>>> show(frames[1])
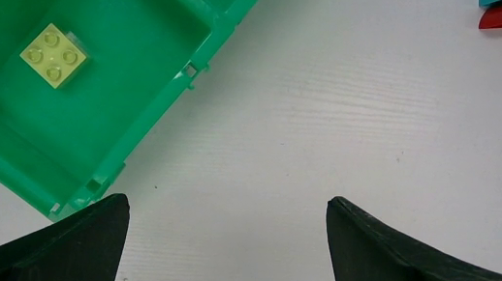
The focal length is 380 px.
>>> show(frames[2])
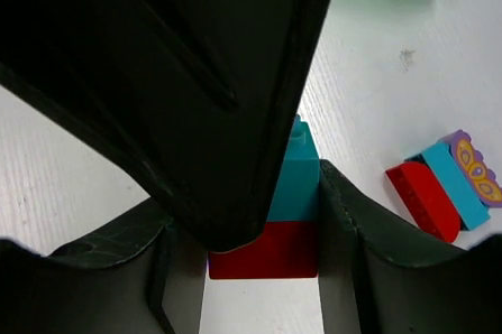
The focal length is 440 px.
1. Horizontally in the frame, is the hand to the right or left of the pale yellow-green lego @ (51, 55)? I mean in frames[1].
right
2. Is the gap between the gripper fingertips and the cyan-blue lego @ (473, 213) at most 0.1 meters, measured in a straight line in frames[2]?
no
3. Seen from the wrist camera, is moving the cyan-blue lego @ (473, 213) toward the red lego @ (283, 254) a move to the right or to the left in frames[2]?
left
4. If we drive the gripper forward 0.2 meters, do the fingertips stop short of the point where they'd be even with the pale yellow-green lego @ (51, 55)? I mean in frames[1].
no
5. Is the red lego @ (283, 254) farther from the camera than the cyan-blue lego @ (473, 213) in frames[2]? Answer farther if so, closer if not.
closer
